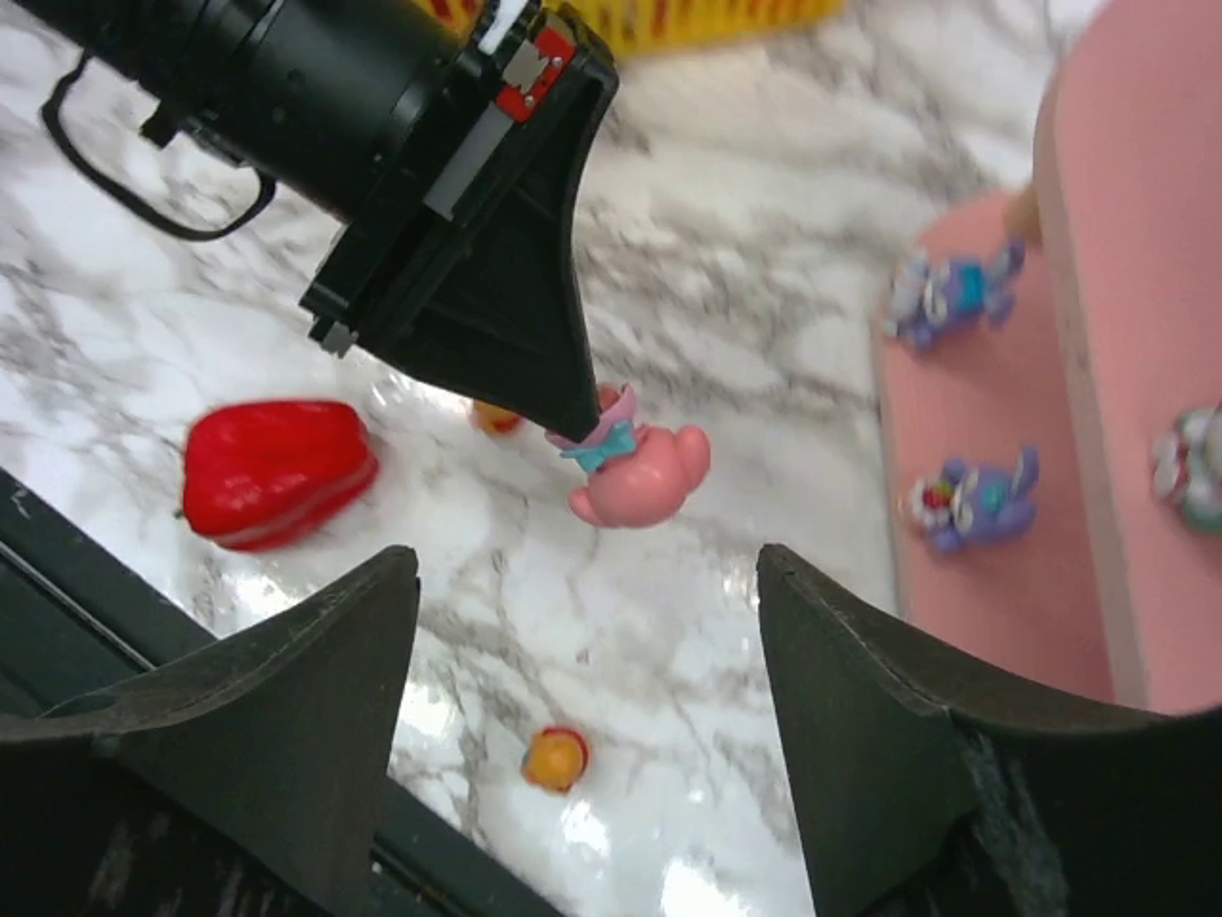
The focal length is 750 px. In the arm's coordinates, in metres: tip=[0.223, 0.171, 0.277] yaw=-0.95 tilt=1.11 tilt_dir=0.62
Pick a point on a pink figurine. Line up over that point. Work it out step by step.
Pink figurine: pixel (642, 469)
Where the gripper would land: (612, 616)
Error right in the image ≈ 0.014 m
Error up in the image ≈ 0.048 m
Image right, in the arm's axes = (cos(yaw), sin(yaw)) = (cos(-0.95), sin(-0.95)) = (0.582, -0.813)
Image up, in the arm's axes = (-sin(yaw), cos(yaw)) = (0.813, 0.582)
Move = error right · image right + error up · image up = 0.014 · (0.582, -0.813) + 0.048 · (0.813, 0.582) = (0.047, 0.017) m
New position = tip + move = (0.223, 0.171) + (0.047, 0.017) = (0.270, 0.188) m
Distance to move = √(0.047² + 0.017²) = 0.050 m
Lined up to begin with (within 0.02 m)? 0.050 ≥ 0.02, so no
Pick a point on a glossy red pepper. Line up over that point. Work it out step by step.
Glossy red pepper: pixel (273, 469)
Where the gripper would land: (612, 616)
Error right in the image ≈ -0.163 m
Error up in the image ≈ 0.070 m
Image right, in the arm's axes = (cos(yaw), sin(yaw)) = (cos(-0.95), sin(-0.95)) = (0.582, -0.813)
Image up, in the arm's axes = (-sin(yaw), cos(yaw)) = (0.813, 0.582)
Move = error right · image right + error up · image up = -0.163 · (0.582, -0.813) + 0.070 · (0.813, 0.582) = (-0.038, 0.173) m
New position = tip + move = (0.223, 0.171) + (-0.038, 0.173) = (0.185, 0.344) m
Distance to move = √((-0.038)² + 0.173²) = 0.177 m
Lined up to begin with (within 0.02 m)? 0.177 ≥ 0.02, so no
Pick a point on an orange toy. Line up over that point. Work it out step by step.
Orange toy: pixel (558, 755)
Where the gripper would land: (612, 616)
Error right in the image ≈ -0.025 m
Error up in the image ≈ -0.064 m
Image right, in the arm's axes = (cos(yaw), sin(yaw)) = (cos(-0.95), sin(-0.95)) = (0.582, -0.813)
Image up, in the arm's axes = (-sin(yaw), cos(yaw)) = (0.813, 0.582)
Move = error right · image right + error up · image up = -0.025 · (0.582, -0.813) + (-0.064) · (0.813, 0.582) = (-0.067, -0.017) m
New position = tip + move = (0.223, 0.171) + (-0.067, -0.017) = (0.156, 0.154) m
Distance to move = √((-0.067)² + (-0.017)²) = 0.069 m
Lined up to begin with (within 0.02 m)? 0.069 ≥ 0.02, so no
